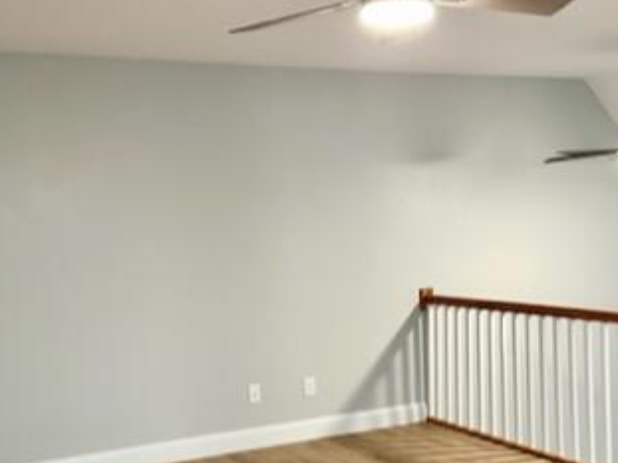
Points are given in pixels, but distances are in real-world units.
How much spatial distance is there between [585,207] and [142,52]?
3.62 meters

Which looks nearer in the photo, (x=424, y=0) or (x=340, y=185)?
(x=424, y=0)

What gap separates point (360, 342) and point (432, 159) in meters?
1.38

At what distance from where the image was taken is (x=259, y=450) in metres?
5.25

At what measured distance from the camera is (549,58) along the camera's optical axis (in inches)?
225

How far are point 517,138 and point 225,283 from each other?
2536 millimetres

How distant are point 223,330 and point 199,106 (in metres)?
1.36

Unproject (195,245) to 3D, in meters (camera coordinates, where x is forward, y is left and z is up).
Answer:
(5.21, 0.68, -0.09)

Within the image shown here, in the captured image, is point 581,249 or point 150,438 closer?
point 150,438

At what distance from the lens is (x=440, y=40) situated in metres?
4.95

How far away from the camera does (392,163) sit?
5.88 meters

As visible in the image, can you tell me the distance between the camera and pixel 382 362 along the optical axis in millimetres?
5771

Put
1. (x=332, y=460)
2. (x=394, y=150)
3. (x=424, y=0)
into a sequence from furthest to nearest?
1. (x=394, y=150)
2. (x=332, y=460)
3. (x=424, y=0)

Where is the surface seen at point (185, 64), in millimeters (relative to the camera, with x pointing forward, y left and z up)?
(5239, 729, 979)

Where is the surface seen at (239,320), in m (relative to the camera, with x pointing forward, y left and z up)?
(5.30, 0.43, -0.56)

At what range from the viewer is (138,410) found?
500cm

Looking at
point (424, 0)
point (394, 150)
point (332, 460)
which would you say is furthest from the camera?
point (394, 150)

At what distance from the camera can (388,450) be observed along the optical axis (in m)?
5.17

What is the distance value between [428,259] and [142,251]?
6.68ft

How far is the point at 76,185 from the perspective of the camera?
490 centimetres

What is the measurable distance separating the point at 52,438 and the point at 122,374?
20.6 inches

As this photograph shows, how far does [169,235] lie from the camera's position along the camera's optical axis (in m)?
5.14

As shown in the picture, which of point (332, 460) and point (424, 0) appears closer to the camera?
point (424, 0)
